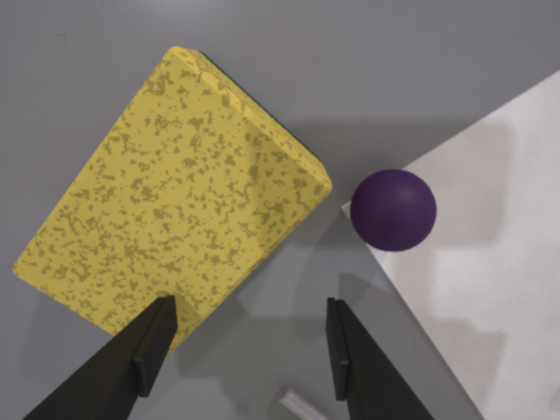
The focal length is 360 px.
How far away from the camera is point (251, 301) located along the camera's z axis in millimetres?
152

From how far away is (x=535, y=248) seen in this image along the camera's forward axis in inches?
5.64

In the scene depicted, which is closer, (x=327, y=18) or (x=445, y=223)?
(x=327, y=18)

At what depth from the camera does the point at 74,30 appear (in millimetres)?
114

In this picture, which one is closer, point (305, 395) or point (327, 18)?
point (327, 18)

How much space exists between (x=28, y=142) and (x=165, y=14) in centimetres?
6.5

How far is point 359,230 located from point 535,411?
145mm

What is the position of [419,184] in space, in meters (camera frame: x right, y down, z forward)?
(0.043, -0.008, 0.112)

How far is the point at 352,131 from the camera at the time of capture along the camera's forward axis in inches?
5.00

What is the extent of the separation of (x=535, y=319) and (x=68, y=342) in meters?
0.202

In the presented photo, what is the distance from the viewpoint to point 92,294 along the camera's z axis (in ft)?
0.372

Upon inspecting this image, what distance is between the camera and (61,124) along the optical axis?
0.125 meters

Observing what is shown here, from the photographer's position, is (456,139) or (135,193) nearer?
(135,193)

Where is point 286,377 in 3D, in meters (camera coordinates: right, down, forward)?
(0.003, 0.077, 0.168)

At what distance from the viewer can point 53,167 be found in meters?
0.130

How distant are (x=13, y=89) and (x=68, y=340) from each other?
10.4 cm

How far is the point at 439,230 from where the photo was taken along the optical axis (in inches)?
5.50
